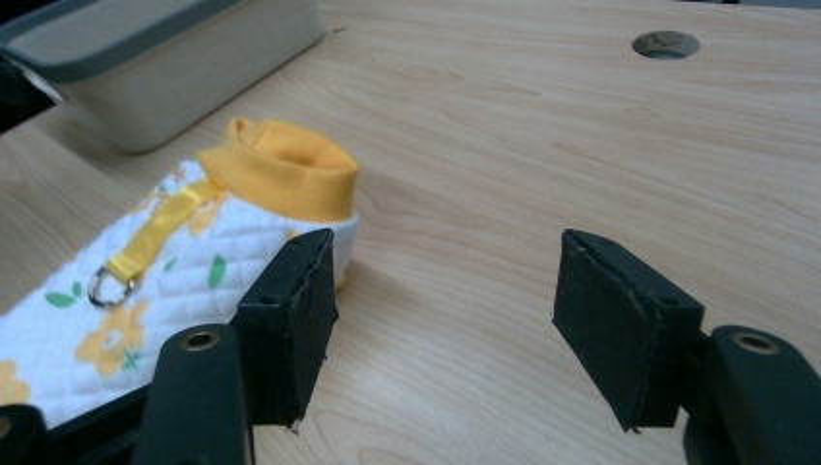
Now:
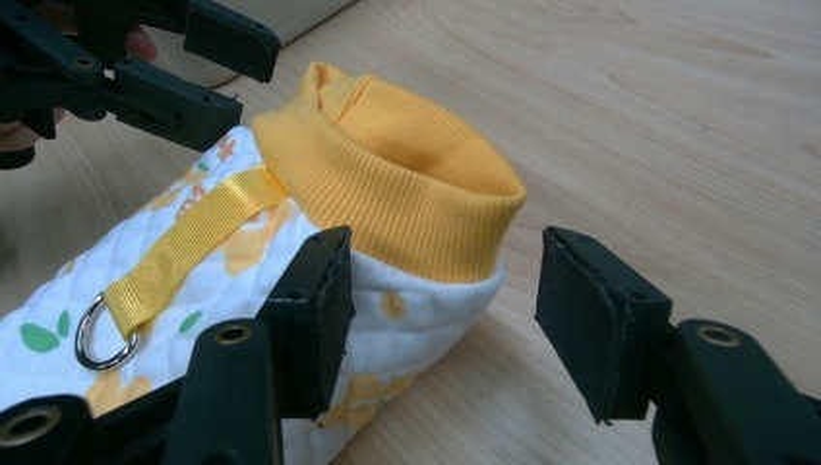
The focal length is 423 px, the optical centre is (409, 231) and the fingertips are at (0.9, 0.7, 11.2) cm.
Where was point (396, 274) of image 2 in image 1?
[294, 222]
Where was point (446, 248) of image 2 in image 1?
[320, 203]
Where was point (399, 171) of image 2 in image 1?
[290, 166]
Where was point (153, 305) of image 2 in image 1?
[142, 262]
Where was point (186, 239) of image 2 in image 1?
[160, 224]
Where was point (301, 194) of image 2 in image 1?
[233, 187]
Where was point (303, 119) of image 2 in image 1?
[230, 148]
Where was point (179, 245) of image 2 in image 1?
[155, 228]
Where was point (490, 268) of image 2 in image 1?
[348, 212]
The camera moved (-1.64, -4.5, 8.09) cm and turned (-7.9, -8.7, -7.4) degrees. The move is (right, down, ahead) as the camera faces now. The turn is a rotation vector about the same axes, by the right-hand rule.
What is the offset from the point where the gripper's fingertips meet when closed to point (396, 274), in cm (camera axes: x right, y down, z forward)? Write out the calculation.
Match in image 1: (294, 222)
Lens distortion: small
With the camera's turn undone = (294, 222) rotated by (7.9, 8.7, 7.4) degrees = (365, 154)
Disparity in y = 154 - 274 = -120 px
Pixels from centre = 154 - 231 = -77 px
Depth = (focal length * move down - pixels from centre * move ahead) / disparity = (423 * (-4.5) - (-77) * 8.09) / (-120) = (-1903.5 - (-622.93)) / (-120) = -1280.57 / (-120) = 10.7 cm
Right of the camera = (x - centre x) * depth / focal length = (396 - 409) * 10.7 / 423 = -0.3 cm
Down from the camera = (y - centre y) * depth / focal length = (274 - 231) * 10.7 / 423 = 1.1 cm
From the fingertips = (right, down, depth) - fingertips = (-0.3, 1.1, 10.7) - (0.9, 0.7, 11.2) = (-1.2, 0.4, -0.5) cm
Would closing now pinch that exact spot? yes
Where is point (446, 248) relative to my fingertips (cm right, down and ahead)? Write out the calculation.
Match in image 1: (320, 203)
Lens distortion: small
With the camera's turn undone = (320, 203) rotated by (7.9, 8.7, 7.4) degrees = (392, 137)
Disparity in y = 137 - 248 = -111 px
Pixels from centre = 137 - 231 = -94 px
Depth = (focal length * move down - pixels from centre * move ahead) / disparity = (423 * (-4.5) - (-94) * 8.09) / (-111) = (-1903.5 - (-760.46)) / (-111) = -1143.04 / (-111) = 10.3 cm
Right of the camera = (x - centre x) * depth / focal length = (446 - 409) * 10.3 / 423 = 0.9 cm
Down from the camera = (y - centre y) * depth / focal length = (248 - 231) * 10.3 / 423 = 0.4 cm
From the fingertips = (right, down, depth) - fingertips = (0.9, 0.4, 10.3) - (0.9, 0.7, 11.2) = (0.0, -0.3, -0.9) cm
Would closing now pinch that exact spot? yes
